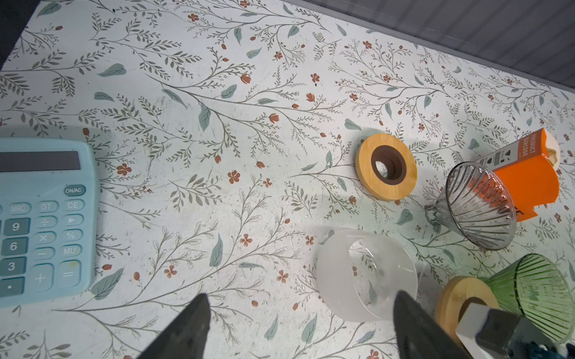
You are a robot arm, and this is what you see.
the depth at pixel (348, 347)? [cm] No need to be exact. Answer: Pixel (348, 347) sits about 30 cm away.
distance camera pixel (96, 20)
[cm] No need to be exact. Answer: I'd estimate 34 cm.
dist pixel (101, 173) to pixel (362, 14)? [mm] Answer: About 537 mm apart.
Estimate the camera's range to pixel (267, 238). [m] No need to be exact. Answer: Roughly 0.31 m from the viewpoint.
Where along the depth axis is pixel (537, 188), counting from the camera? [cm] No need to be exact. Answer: 33 cm, roughly.
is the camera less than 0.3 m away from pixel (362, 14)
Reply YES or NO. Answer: NO
